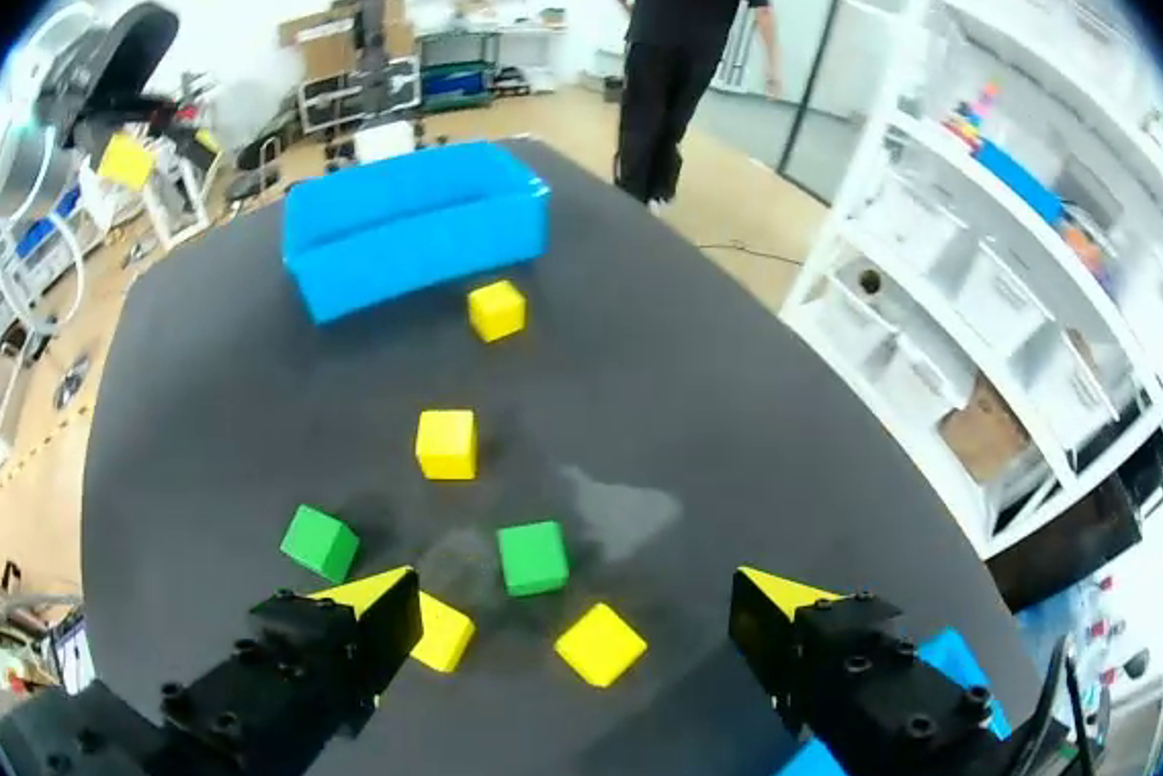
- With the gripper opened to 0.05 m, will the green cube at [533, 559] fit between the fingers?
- Yes
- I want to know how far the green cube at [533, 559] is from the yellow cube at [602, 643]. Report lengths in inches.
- approx 2.0 in
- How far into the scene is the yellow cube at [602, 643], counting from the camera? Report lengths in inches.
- Its depth is about 7.0 in.
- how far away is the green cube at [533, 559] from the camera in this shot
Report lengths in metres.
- Close to 0.198 m.
